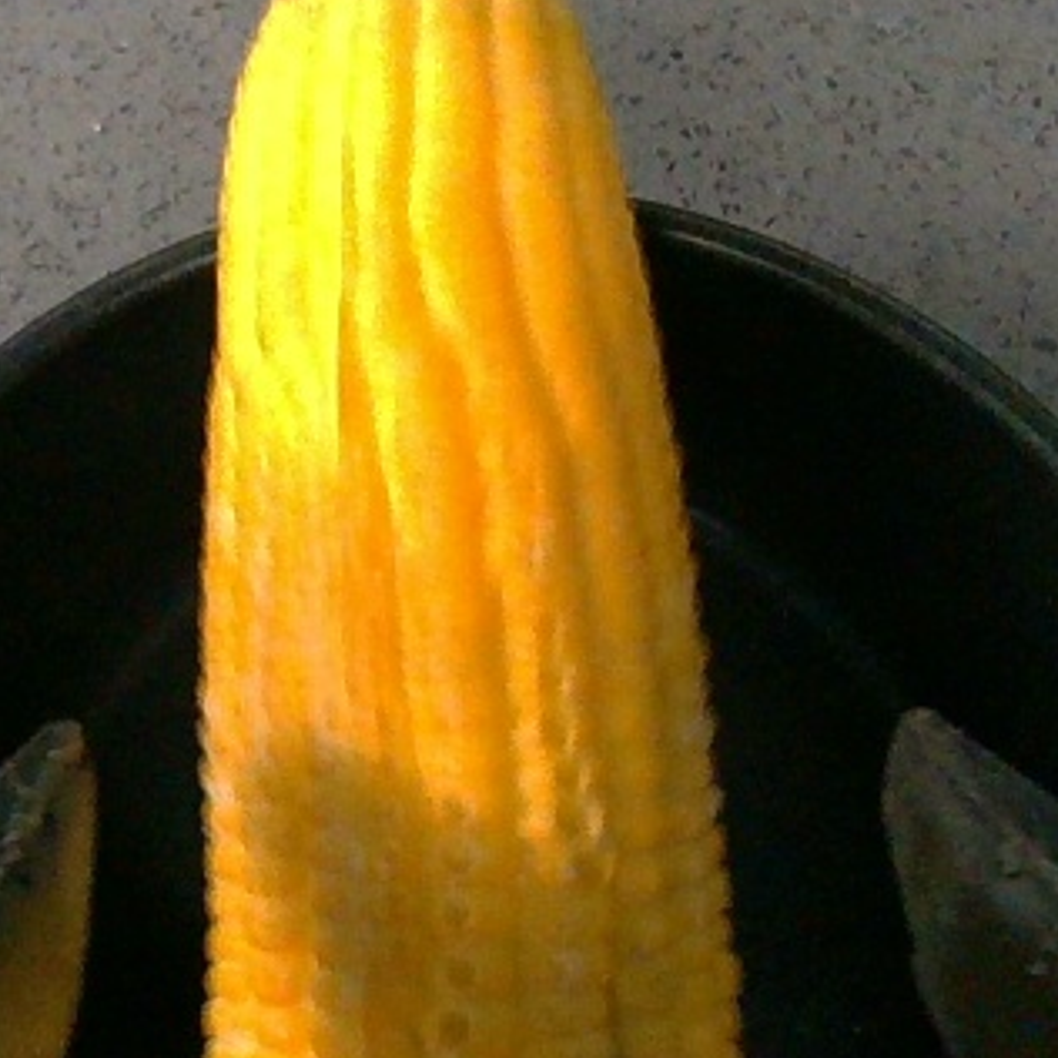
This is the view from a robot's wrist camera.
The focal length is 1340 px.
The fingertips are 10.7 cm off the counter.
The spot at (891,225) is 0.0 cm above the counter.
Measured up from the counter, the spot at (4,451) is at 6.6 cm.
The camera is 20.9 cm above the counter.
